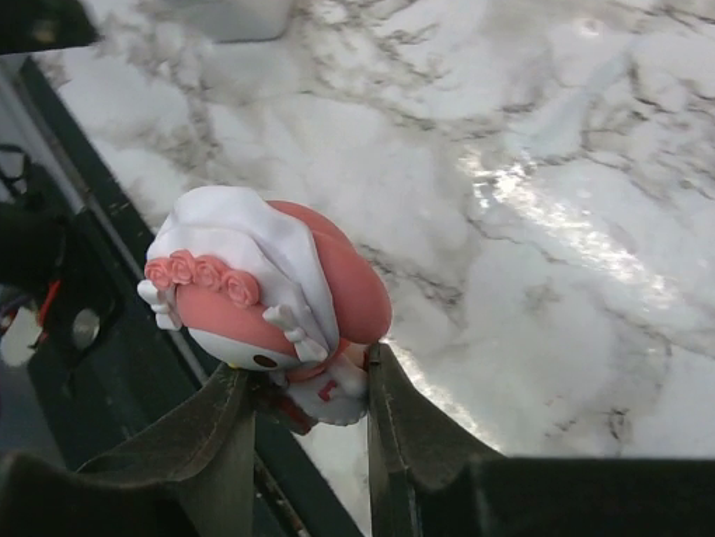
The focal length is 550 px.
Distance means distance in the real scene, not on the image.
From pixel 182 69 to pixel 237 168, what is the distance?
0.371ft

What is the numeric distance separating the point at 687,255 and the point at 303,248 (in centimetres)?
18.6

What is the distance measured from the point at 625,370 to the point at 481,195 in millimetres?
103

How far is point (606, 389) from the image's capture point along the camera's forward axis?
8.95 inches

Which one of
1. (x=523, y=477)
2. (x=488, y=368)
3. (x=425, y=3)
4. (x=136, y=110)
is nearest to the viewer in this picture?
(x=523, y=477)

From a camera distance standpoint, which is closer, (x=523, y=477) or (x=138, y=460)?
(x=523, y=477)

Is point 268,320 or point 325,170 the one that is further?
point 325,170

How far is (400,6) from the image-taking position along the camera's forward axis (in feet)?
1.065

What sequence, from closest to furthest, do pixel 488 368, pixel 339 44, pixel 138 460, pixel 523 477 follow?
pixel 523 477 < pixel 138 460 < pixel 488 368 < pixel 339 44

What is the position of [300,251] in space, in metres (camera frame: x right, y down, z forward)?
(-0.011, -0.003, 0.104)

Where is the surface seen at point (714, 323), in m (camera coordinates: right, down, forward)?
(0.137, 0.021, 0.214)

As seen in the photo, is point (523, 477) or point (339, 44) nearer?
point (523, 477)

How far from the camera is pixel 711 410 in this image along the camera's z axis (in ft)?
0.684

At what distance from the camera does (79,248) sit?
417 millimetres

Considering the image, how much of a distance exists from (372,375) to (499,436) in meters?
0.149

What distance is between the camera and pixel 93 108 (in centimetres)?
46.6

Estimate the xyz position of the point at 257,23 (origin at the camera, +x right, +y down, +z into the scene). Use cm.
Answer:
(-6.4, -15.7, 35.4)

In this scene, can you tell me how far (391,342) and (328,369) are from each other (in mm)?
161

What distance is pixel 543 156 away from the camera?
26.3 cm

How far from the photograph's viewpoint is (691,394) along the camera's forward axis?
21.3 cm

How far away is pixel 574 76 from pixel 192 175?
249 millimetres

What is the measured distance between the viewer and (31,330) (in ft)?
1.427

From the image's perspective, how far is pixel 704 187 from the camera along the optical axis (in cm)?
22.7
